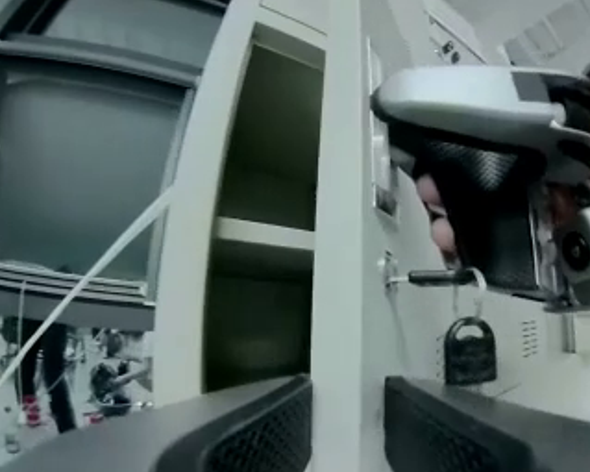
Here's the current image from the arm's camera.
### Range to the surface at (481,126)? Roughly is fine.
Approximately 9 cm.

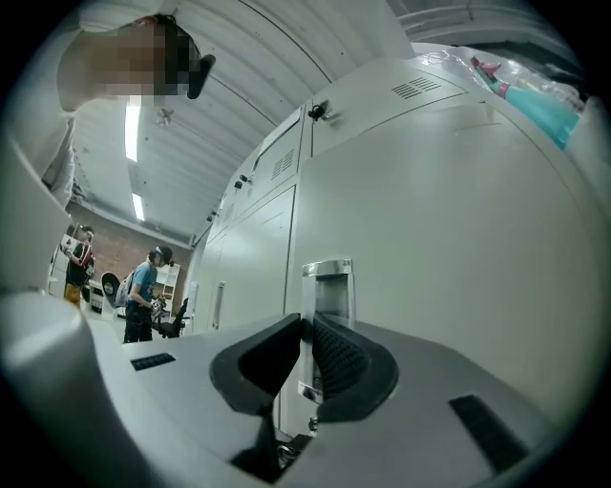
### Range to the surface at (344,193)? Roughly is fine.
Approximately 14 cm.

